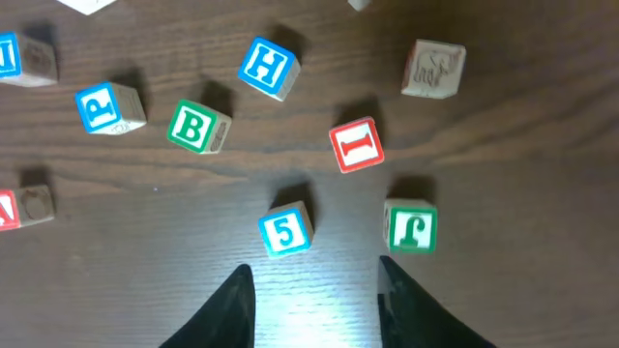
If you were aiming the camera, would you swing it right or left to put the green cube at pixel (200,125) dead centre?
1. left
2. right
Answer: 1. left
Which vertical edge of the frame is not the closest one to the green cube at pixel (200,125), left or right?
1. right
2. left
Answer: 1. right
